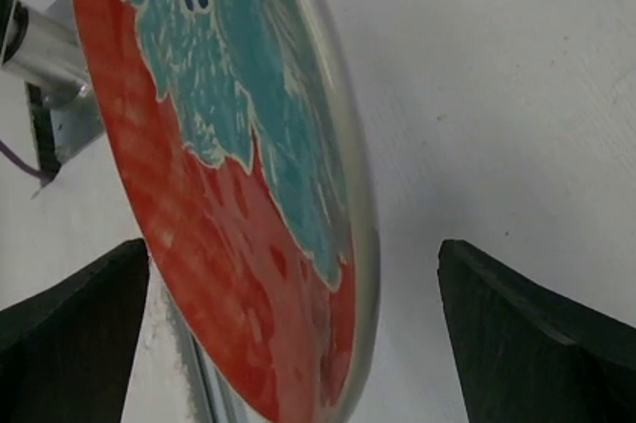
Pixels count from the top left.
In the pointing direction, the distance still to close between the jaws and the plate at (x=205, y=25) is 8.2cm.
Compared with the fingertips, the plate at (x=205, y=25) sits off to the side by 2.8cm to the left.
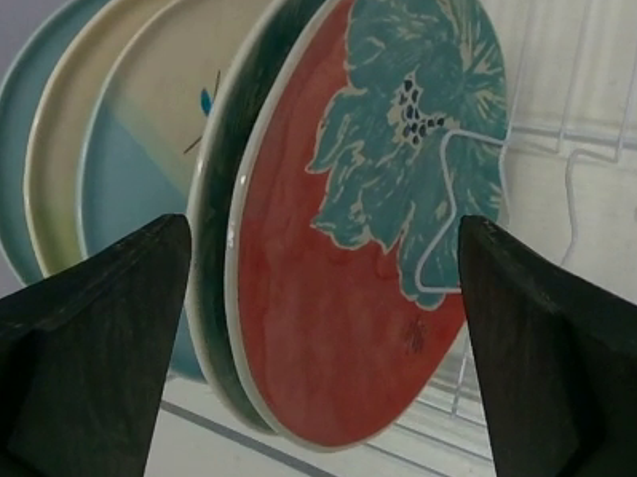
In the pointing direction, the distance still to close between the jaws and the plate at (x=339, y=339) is 2.5cm.
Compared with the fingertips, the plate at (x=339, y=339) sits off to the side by 0.3cm to the right.
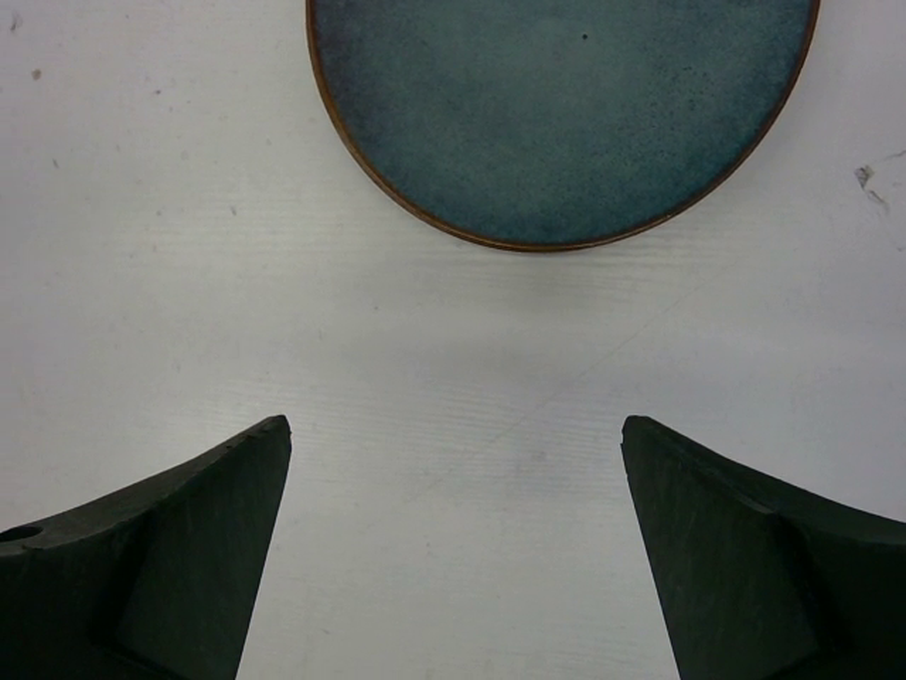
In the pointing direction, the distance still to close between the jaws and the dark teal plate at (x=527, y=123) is 16.8cm.
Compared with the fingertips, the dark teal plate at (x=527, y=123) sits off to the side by 3.5cm to the right.
